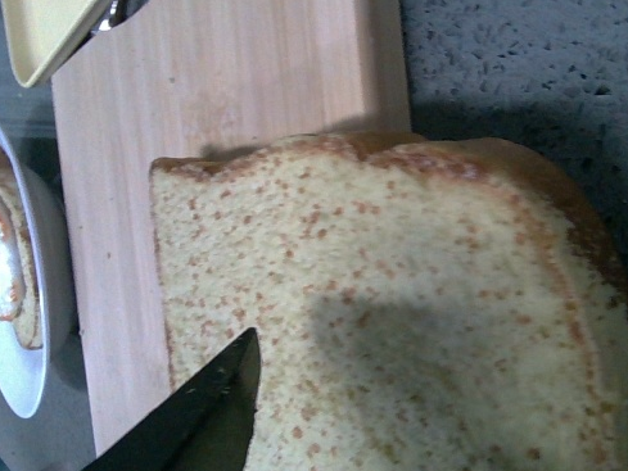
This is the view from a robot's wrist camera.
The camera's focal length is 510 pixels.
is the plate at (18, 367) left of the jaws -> yes
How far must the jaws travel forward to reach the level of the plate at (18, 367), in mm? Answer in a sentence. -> Along the tool axis, the plate at (18, 367) sits beyond the tool tip by 201 mm.
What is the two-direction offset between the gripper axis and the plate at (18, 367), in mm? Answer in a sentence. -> The in-plane displacement from the gripper axis to the plate at (18, 367) amounts to 281 mm to the left and 211 mm down.
